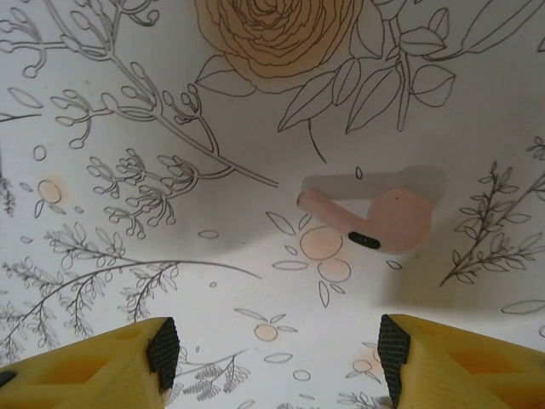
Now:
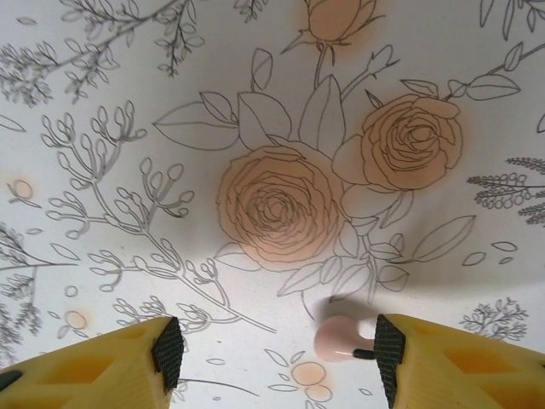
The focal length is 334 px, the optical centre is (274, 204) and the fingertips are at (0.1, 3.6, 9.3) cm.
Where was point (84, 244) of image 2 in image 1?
[44, 83]
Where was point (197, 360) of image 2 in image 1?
[187, 234]
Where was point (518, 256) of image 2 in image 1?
out of view
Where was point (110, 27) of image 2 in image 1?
out of view
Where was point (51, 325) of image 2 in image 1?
[25, 202]
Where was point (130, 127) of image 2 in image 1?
out of view
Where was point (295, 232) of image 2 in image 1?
[297, 26]
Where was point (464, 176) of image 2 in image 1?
out of view
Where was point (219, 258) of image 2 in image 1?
[202, 82]
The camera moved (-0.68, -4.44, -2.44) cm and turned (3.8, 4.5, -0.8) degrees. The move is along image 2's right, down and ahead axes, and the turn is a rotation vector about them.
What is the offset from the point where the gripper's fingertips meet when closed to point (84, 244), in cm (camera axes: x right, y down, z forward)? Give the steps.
Same point in image 1: (44, 83)
Lens distortion: small
With the camera's turn undone = (44, 83) rotated by (-3.8, -4.5, 0.8) degrees = (11, 98)
Disparity in y = 98 − 244 = -146 px
Pixels from centre = 98 − 204 = -106 px
Depth = (focal length × move down − pixels from centre × move ahead) / disparity = (334 × (-4.44) − (-106) × (-2.44)) / (-146) = (-1482.96 − 258.64) / (-146) = -1741.6 / (-146) = 11.9 cm
Right of the camera = (x − centre x) × depth / focal length = (84 − 274) × 11.9 / 334 = -6.8 cm
Down from the camera = (y − centre y) × depth / focal length = (244 − 204) × 11.9 / 334 = 1.4 cm
Offset = (right, down, depth) − fingertips = (-6.8, 1.4, 11.9) − (0.1, 3.6, 9.3) = (-6.9, -2.2, 2.6) cm
Between the fingers? no
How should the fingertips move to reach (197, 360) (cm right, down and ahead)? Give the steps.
Same point in image 1: (187, 234)
Lens distortion: small
With the camera's turn undone = (187, 234) rotated by (-3.8, -4.5, 0.8) degrees = (157, 256)
Disparity in y = 256 − 360 = -104 px
Pixels from centre = 256 − 204 = 52 px
Depth = (focal length × move down − pixels from centre × move ahead) / disparity = (334 × (-4.44) − 52 × (-2.44)) / (-104) = (-1482.96 − (-126.88)) / (-104) = -1356.08 / (-104) = 13.0 cm
Right of the camera = (x − centre x) × depth / focal length = (197 − 274) × 13.0 / 334 = -3.0 cm
Down from the camera = (y − centre y) × depth / focal length = (360 − 204) × 13.0 / 334 = 6.1 cm
Offset = (right, down, depth) − fingertips = (-3.0, 6.1, 13.0) − (0.1, 3.6, 9.3) = (-3.1, 2.5, 3.7) cm
Between the fingers? no
